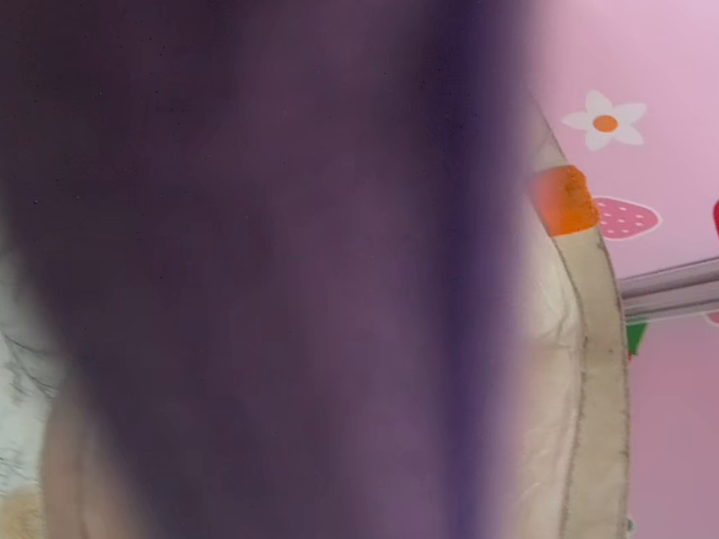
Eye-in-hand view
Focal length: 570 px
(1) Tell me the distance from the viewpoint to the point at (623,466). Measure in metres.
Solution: It's 0.305m away.
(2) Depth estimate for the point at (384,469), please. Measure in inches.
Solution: The depth is 11.7in.
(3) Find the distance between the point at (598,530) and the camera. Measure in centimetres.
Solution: 30.0cm.
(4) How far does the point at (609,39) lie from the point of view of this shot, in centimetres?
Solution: I'd say 37.5cm.
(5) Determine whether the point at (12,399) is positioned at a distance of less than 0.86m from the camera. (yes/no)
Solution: yes
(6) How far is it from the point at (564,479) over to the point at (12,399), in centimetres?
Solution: ~34.1cm
